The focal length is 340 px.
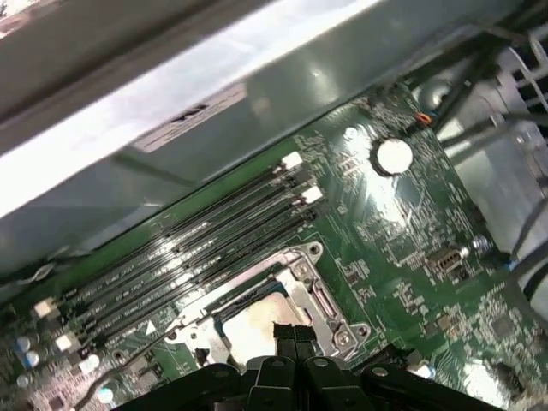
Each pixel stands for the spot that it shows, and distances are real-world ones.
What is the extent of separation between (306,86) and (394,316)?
14.7 centimetres

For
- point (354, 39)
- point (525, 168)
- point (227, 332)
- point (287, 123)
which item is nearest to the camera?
point (354, 39)

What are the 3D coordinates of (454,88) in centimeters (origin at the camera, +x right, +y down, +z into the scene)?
(11.3, -7.6, 20.9)

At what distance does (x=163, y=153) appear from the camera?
0.322 feet

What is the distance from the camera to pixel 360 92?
0.637 feet

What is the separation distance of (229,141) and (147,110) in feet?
0.29

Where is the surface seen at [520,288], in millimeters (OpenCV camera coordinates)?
(150, 48, 203)

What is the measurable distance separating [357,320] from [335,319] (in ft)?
0.05

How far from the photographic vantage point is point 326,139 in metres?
0.20

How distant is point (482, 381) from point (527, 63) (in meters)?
0.19

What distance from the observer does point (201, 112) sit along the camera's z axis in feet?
0.27

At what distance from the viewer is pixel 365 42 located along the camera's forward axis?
0.344 ft

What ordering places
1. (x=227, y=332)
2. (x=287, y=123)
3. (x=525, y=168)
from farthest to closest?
(x=525, y=168) > (x=227, y=332) > (x=287, y=123)

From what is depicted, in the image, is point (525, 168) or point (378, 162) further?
point (525, 168)

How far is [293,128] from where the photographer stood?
0.615 ft

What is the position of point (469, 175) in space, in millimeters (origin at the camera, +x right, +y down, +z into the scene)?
(126, -22, 216)

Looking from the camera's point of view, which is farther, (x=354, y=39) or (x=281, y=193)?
(x=281, y=193)

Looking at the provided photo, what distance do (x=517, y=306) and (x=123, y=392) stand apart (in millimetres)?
239

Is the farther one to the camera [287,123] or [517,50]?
[517,50]

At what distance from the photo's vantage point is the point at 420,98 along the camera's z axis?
0.22 m

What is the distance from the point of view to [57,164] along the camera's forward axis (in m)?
0.04

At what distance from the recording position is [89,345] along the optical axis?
17.9 cm

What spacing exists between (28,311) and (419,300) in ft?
0.74
